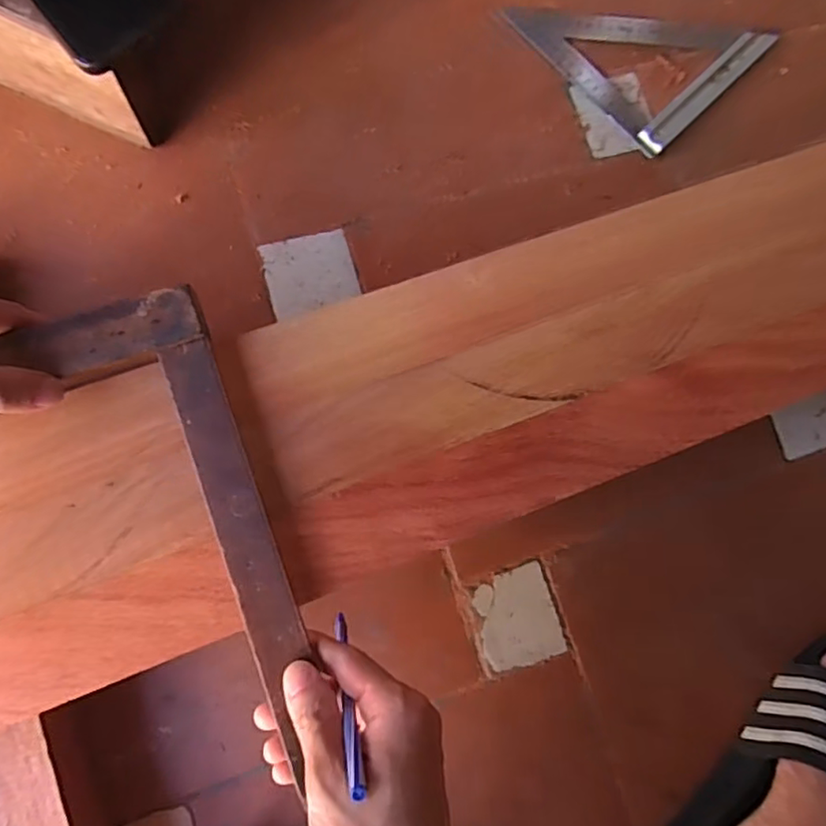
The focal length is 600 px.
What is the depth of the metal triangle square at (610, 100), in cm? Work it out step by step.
Endpoints: (501, 12), (777, 41)
Real span ≈ 25.0 cm
Apparent span = √((777 - 501)² + (41 - 12)²) = 278 px
Distance from the camera = focal length × real span / apparent span = 600 × 25.0 / 278 = 54.0 cm
